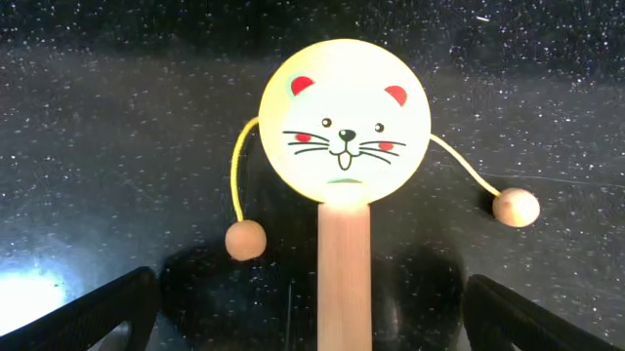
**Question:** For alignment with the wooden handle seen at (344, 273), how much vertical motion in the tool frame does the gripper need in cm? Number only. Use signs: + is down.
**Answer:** -1.1

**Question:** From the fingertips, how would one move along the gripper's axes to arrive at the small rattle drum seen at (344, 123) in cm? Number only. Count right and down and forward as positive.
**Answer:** [0.9, -4.5, 1.4]

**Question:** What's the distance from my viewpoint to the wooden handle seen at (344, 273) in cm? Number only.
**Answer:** 8.5

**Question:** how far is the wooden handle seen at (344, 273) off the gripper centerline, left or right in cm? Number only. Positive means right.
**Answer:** 0.9

